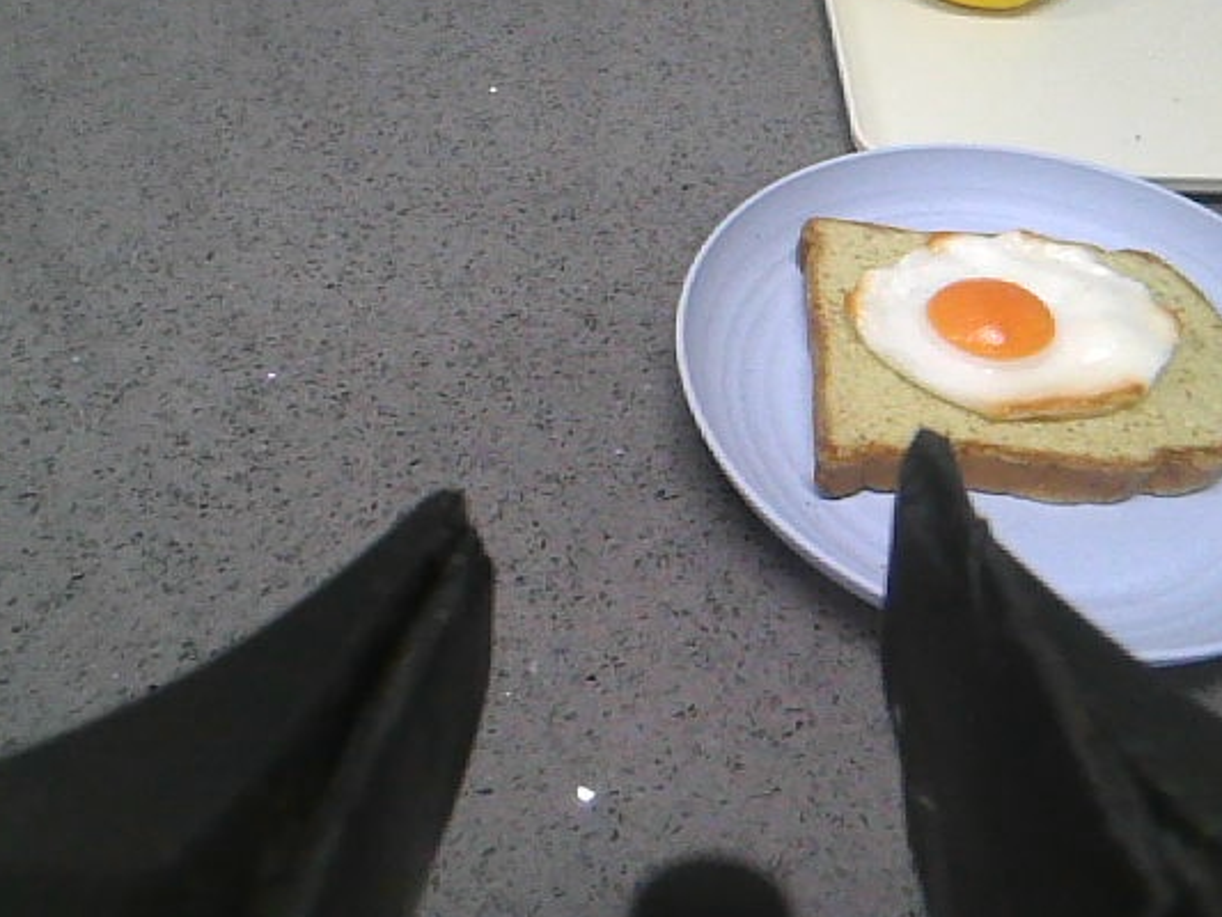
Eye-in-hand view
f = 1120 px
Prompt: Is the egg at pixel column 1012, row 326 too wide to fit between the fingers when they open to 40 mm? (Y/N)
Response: Y

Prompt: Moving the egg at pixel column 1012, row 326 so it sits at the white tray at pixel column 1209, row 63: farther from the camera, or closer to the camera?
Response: farther

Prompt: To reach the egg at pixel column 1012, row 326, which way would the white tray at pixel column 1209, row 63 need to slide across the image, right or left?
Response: left

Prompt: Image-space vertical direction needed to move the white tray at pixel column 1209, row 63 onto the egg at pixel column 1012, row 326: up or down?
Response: down

